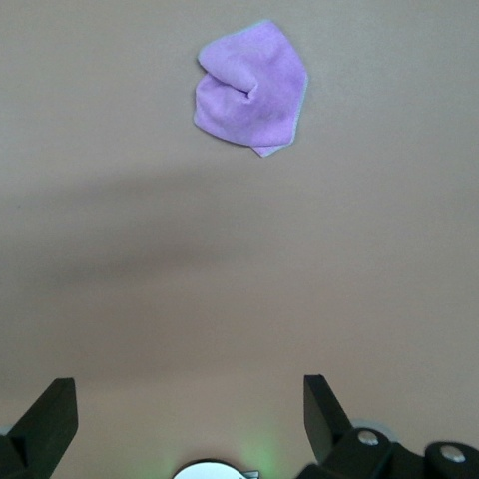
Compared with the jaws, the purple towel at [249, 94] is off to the right.
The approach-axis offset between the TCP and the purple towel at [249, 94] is 323 mm.
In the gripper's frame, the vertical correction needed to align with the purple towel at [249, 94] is 200 mm up.
